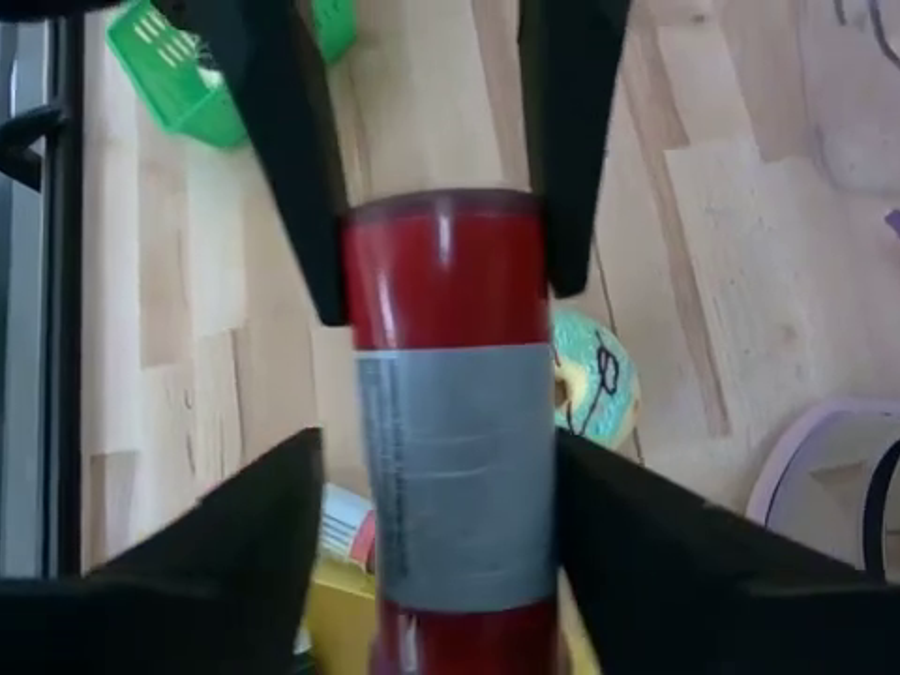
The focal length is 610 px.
### In 3D, how far are the fingertips from the red can at (450, 404)? (in centimetres) Spell it out.
Three centimetres.

